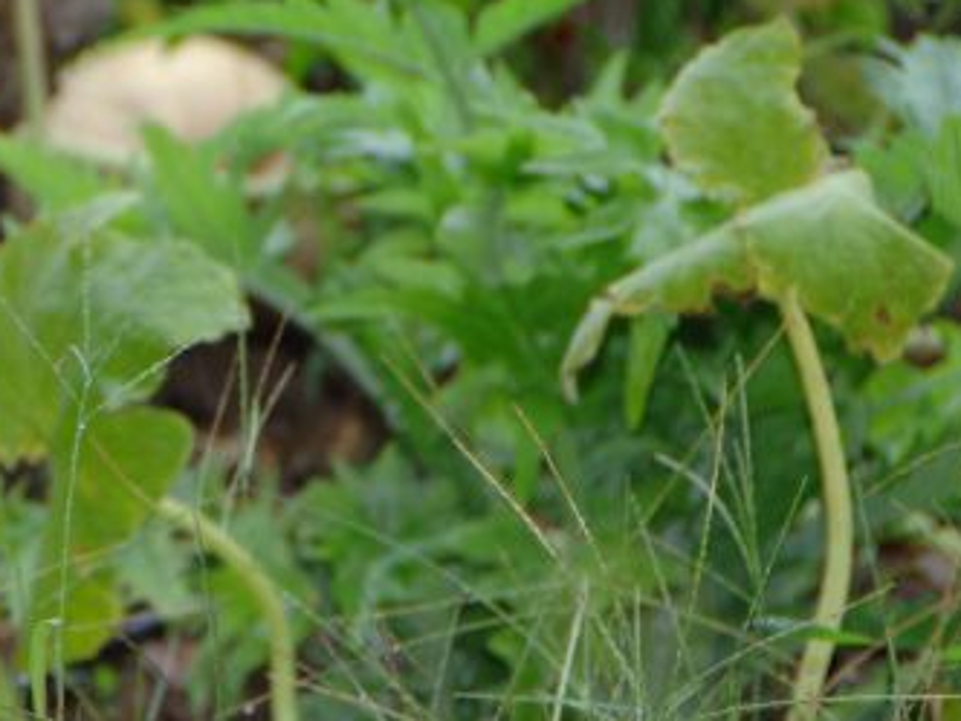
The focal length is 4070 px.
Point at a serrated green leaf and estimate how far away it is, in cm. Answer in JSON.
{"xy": [788, 262], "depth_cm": 211.8}
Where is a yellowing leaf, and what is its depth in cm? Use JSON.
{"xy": [742, 117], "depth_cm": 219.3}
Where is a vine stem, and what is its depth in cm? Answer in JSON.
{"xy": [826, 595], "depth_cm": 205.9}
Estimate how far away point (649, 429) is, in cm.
240.8
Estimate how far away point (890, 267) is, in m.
2.110
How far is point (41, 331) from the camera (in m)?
2.310
